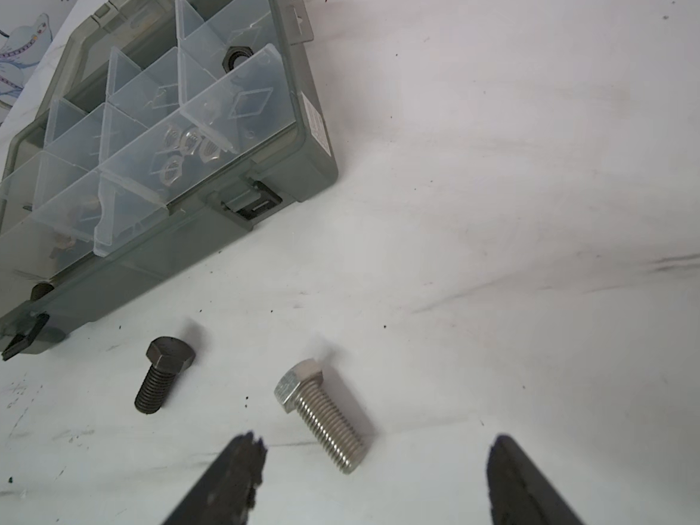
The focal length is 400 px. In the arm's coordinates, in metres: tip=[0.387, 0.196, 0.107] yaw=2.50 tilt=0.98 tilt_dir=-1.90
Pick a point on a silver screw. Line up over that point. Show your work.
Silver screw: pixel (300, 391)
Going straight down, the gripper lands at: (456, 444)
Offset right in the image ≈ -0.068 m
Offset up in the image ≈ 0.021 m
Image right, in the arm's axes = (cos(yaw), sin(yaw)) = (cos(2.50), sin(2.50)) = (-0.801, 0.598)
Image up, in the arm's axes = (-sin(yaw), cos(yaw)) = (-0.598, -0.801)
Move = offset right · image right + offset up · image up = -0.068 · (-0.801, 0.598) + 0.021 · (-0.598, -0.801) = (0.042, -0.057) m
Goal = tip + move = (0.387, 0.196) + (0.042, -0.057) = (0.429, 0.139) m
Length of the move = √(0.042² + (-0.057)²) = 0.071 m
Already lined up (within 0.02 m)? 0.071 ≥ 0.02, so no
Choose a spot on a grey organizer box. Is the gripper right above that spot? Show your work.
Grey organizer box: pixel (173, 142)
Going straight down, the gripper lands at: (456, 444)
Offset right in the image ≈ -0.161 m
Offset up in the image ≈ 0.169 m
Image right, in the arm's axes = (cos(yaw), sin(yaw)) = (cos(2.50), sin(2.50)) = (-0.801, 0.598)
Image up, in the arm's axes = (-sin(yaw), cos(yaw)) = (-0.598, -0.801)
Move = offset right · image right + offset up · image up = -0.161 · (-0.801, 0.598) + 0.169 · (-0.598, -0.801) = (0.028, -0.232) m
Goal = tip + move = (0.387, 0.196) + (0.028, -0.232) = (0.415, -0.036) m
Length of the move = √(0.028² + (-0.232)²) = 0.234 m
Lined up (within 0.02 m)? 0.234 ≥ 0.02, so no
